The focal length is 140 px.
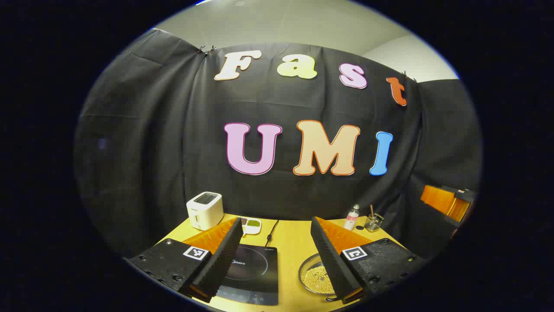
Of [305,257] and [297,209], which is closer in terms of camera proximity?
[305,257]

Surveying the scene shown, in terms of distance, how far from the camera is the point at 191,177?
2.257ft

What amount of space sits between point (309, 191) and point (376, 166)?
417 mm

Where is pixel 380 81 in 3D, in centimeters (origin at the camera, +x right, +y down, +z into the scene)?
(68.5, -58.9, 58.1)

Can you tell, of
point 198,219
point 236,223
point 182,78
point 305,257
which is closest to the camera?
point 236,223

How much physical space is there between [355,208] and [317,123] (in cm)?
50.8

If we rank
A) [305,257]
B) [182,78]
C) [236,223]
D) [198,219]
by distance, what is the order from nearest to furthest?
[236,223]
[305,257]
[198,219]
[182,78]

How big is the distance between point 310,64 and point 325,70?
0.313 ft

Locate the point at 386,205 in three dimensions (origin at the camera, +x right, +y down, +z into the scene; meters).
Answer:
(0.694, 0.335, 0.632)

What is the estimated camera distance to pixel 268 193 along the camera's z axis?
700mm

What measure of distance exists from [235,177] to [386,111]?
0.994 meters

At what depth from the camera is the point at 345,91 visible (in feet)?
1.995

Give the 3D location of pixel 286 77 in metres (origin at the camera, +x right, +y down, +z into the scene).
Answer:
(0.048, -0.514, 0.639)

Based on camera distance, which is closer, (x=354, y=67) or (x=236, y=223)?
(x=236, y=223)

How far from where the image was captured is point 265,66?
63.5 centimetres

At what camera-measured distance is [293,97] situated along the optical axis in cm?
64.6

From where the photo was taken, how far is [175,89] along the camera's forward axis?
56.3cm

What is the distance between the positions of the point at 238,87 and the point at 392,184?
1.119 metres

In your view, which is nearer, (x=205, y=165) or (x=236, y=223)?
(x=236, y=223)

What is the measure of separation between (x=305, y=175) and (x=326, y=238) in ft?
1.944

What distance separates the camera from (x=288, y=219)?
2.326 feet

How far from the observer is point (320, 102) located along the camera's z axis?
0.640 meters

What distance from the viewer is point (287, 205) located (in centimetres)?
70.1
